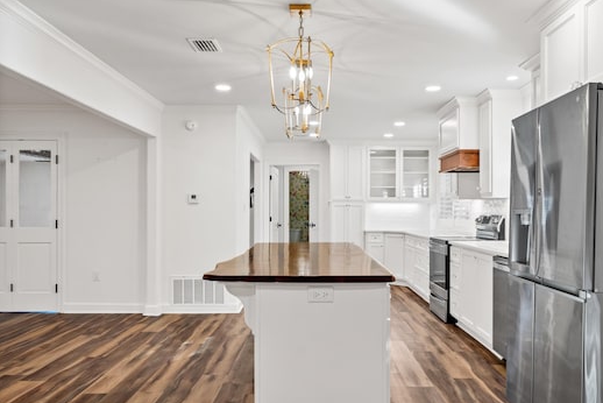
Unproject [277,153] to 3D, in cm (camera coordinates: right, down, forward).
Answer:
(-44, -90, 862)

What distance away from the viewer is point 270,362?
7.34 feet

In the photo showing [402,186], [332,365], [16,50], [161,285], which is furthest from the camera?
[402,186]

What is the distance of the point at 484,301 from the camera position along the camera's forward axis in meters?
4.01

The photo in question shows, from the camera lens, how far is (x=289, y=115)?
3486 mm

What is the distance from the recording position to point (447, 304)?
4.98 metres

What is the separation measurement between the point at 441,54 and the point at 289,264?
2244 mm

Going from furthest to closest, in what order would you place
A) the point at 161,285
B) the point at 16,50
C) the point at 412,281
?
the point at 412,281
the point at 161,285
the point at 16,50

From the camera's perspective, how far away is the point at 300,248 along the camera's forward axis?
3801 mm

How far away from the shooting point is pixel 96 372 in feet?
11.7

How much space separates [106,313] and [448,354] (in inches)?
154

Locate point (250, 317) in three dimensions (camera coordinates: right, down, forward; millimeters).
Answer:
(-258, 591, 2347)

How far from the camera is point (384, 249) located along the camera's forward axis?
7.73 m

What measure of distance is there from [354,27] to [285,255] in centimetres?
164

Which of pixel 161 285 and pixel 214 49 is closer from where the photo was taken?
pixel 214 49

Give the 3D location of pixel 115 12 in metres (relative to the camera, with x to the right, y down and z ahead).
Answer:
(-1.19, -1.21, 3.00)

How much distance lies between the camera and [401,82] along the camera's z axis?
4.54 meters

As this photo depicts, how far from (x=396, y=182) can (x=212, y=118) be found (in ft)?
12.4

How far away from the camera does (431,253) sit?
5590mm

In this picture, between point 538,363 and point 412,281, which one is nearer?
point 538,363

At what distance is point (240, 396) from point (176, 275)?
275 centimetres

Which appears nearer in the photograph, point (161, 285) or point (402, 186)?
point (161, 285)

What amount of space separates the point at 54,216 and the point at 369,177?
4.91 m
